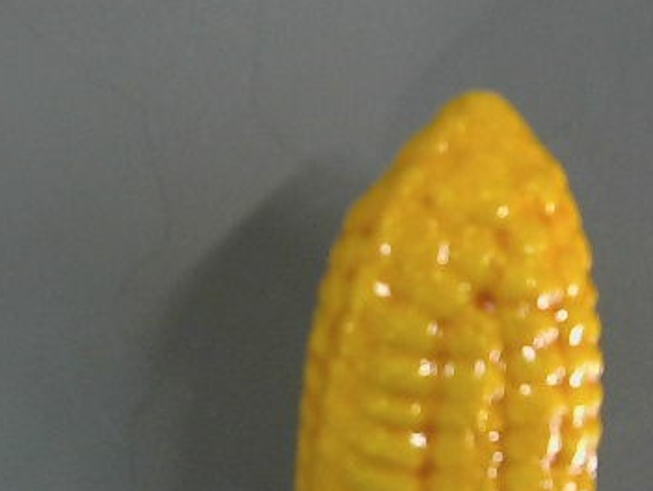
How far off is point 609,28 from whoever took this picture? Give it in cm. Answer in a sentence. From the look of it, point 609,28 is 14.7 centimeters from the camera.
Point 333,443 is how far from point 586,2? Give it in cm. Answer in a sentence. Point 333,443 lies at a distance from point 586,2 of about 8.5 centimeters.
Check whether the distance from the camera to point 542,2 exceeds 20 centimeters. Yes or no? No
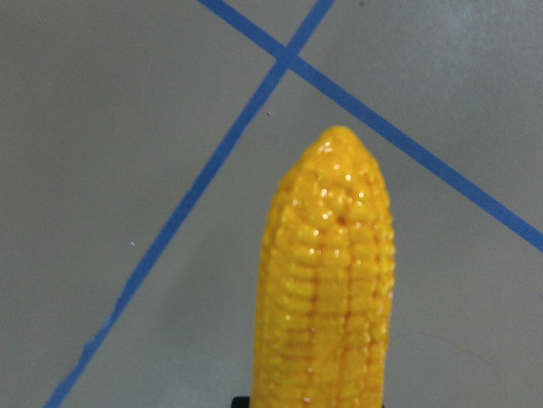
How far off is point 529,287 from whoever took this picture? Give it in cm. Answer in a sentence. From the look of it, point 529,287 is 27.0 centimeters from the camera.
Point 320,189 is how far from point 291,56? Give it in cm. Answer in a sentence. Point 320,189 lies at a distance from point 291,56 of about 16.0 centimeters.
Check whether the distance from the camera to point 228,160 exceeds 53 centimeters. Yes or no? No
